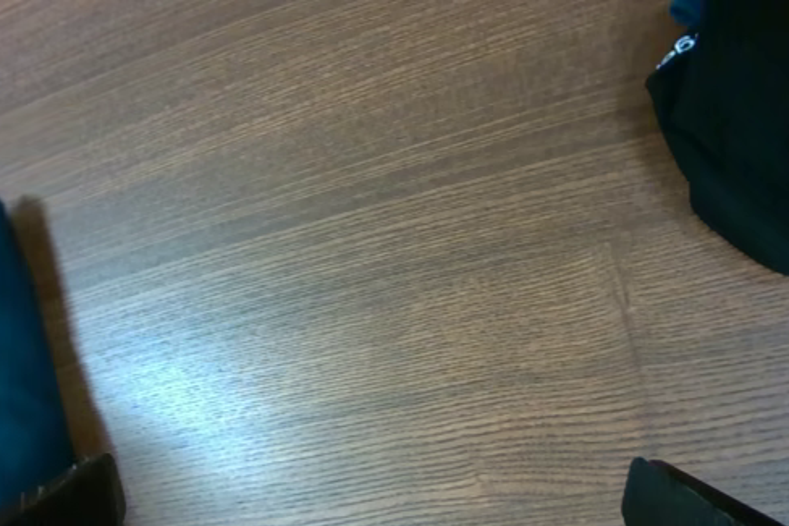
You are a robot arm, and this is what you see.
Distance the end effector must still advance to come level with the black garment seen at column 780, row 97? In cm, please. 14.2cm
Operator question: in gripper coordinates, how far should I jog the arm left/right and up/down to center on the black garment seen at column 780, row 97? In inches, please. 6.0in to the right, then 2.2in up
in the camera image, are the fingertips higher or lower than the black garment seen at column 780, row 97 lower
